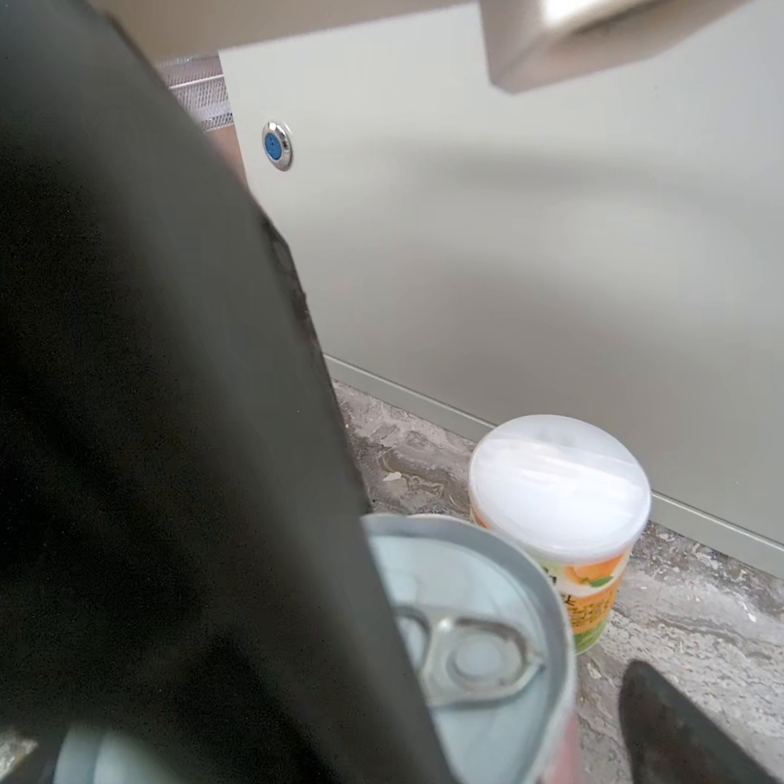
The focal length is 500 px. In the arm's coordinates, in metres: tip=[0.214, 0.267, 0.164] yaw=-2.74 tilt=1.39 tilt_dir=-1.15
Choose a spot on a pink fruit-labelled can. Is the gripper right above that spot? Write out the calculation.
Pink fruit-labelled can: pixel (472, 663)
Where the gripper would land: below the image
Error right in the image ≈ 0.015 m
Error up in the image ≈ -0.016 m (measured in the arm's xy plane; from this camera angle, the point appears above the landing spot)
Image right, in the arm's axes = (cos(yaw), sin(yaw)) = (cos(-2.74), sin(-2.74)) = (-0.920, -0.391)
Image up, in the arm's axes = (-sin(yaw), cos(yaw)) = (0.391, -0.920)
Move = error right * image right + error up * image up = 0.015 * (-0.920, -0.391) + (-0.016) * (0.391, -0.920) = (-0.020, 0.009) m
Target = tip + move = (0.214, 0.267) + (-0.020, 0.009) = (0.194, 0.276) m
Distance to move = sqrt((-0.020)^2 + 0.009^2) = 0.022 m
Lined up (within 0.02 m)? 0.022 >= 0.02, so no
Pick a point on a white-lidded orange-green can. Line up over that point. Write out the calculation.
White-lidded orange-green can: pixel (561, 496)
Where the gripper would land: below the image
Error right in the image ≈ 0.072 m
Error up in the image ≈ 0.099 m
Image right, in the arm's axes = (cos(yaw), sin(yaw)) = (cos(-2.74), sin(-2.74)) = (-0.920, -0.391)
Image up, in the arm's axes = (-sin(yaw), cos(yaw)) = (0.391, -0.920)
Move = error right * image right + error up * image up = 0.072 * (-0.920, -0.391) + 0.099 * (0.391, -0.920) = (-0.028, -0.119) m
Target = tip + move = (0.214, 0.267) + (-0.028, -0.119) = (0.186, 0.148) m
Distance to move = sqrt((-0.028)^2 + (-0.119)^2) = 0.122 m
Lined up before moving (within 0.02 m)? 0.122 >= 0.02, so no
